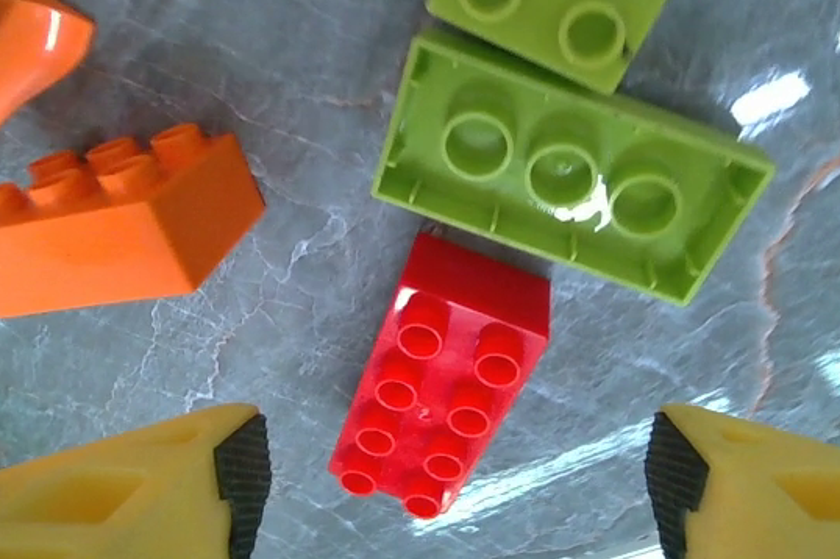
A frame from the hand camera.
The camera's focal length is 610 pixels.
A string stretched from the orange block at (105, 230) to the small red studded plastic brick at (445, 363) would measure 7 cm.
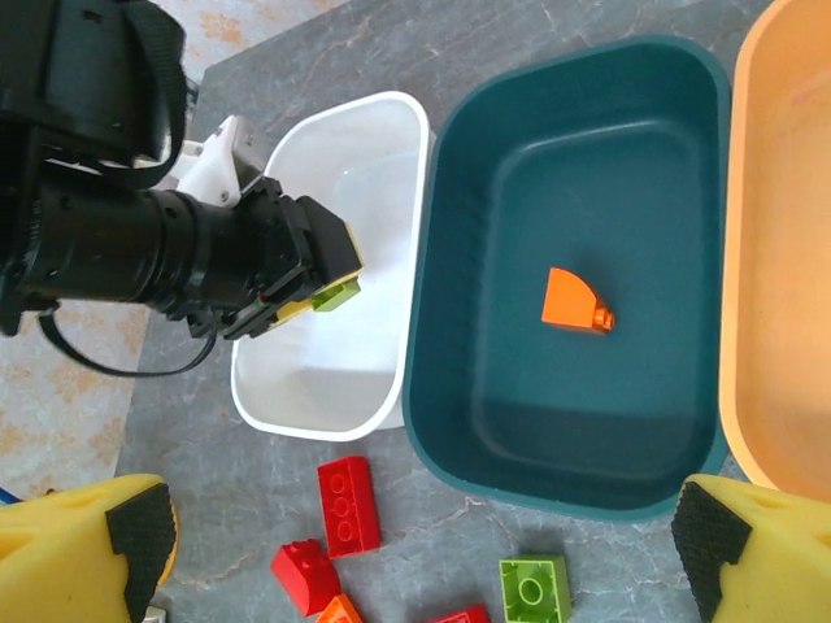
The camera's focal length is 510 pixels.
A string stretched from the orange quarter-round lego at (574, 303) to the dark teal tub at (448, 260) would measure 9 cm.
